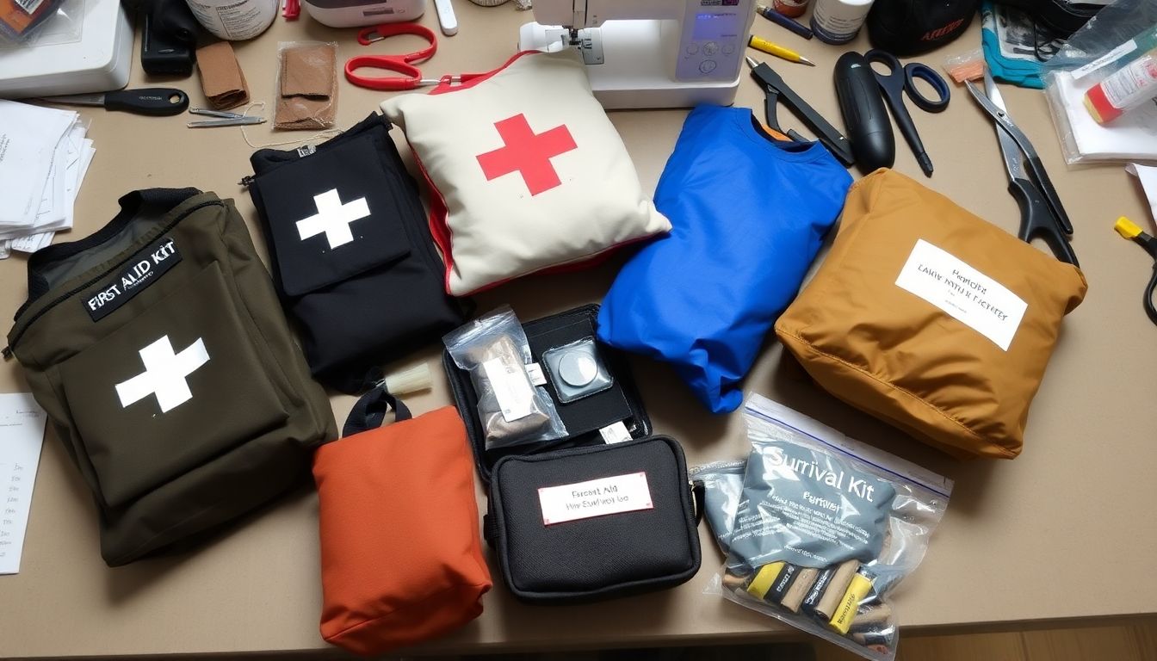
the black zippered pouch seen at x=350, y=254 depth: 835 millimeters
viewer distance to the orange fabric pouch seen at x=397, y=528: 733 millimeters
farther from viewpoint pixel x=852, y=128 vs the black open kit with clear pocket seen at x=584, y=478: Pixel x=852, y=128
the cream pillow pouch with red cross seen at x=523, y=171 depth (from camera): 847 millimeters
